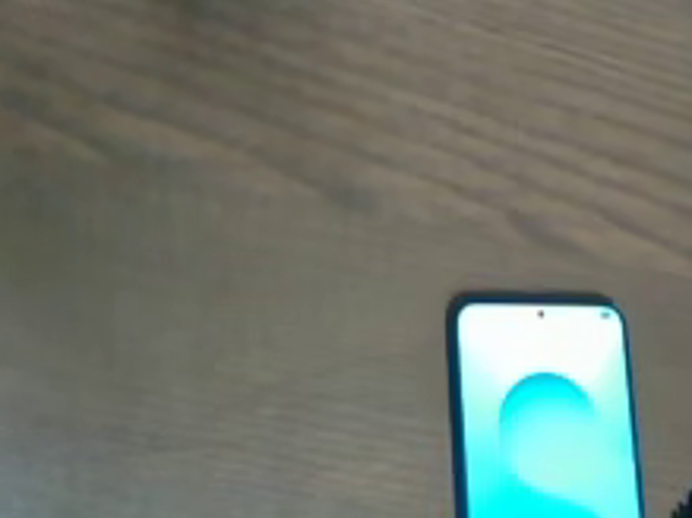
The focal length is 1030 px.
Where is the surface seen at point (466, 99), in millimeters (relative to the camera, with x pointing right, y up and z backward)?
(49, 67, -436)

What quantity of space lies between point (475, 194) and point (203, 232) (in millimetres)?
116

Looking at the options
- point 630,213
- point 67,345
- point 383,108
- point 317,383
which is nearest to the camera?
point 67,345

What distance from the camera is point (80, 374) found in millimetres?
360

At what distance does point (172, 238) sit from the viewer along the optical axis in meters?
0.38

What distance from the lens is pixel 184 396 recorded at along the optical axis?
14.63 inches

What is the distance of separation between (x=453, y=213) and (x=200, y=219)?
0.10 meters

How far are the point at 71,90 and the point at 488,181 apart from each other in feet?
0.57

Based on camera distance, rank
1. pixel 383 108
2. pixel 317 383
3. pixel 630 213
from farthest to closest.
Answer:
pixel 630 213 → pixel 383 108 → pixel 317 383

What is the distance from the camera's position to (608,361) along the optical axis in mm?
426

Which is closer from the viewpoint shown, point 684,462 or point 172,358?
point 172,358

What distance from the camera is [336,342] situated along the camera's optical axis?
15.57 inches

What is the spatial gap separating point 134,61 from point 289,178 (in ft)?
0.25

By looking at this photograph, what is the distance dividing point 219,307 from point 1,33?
133mm

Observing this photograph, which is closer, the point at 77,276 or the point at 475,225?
the point at 77,276

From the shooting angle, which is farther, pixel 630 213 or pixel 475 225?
pixel 630 213

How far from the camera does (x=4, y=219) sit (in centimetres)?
36.0

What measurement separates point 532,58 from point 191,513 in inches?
9.36

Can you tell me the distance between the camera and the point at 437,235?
41.9 cm

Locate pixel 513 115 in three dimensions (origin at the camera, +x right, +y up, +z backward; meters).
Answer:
(0.069, 0.061, -0.442)

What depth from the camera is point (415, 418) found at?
40.1 cm

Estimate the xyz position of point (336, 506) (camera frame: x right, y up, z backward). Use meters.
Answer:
(-0.005, -0.090, -0.384)

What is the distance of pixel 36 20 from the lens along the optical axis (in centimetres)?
37.7
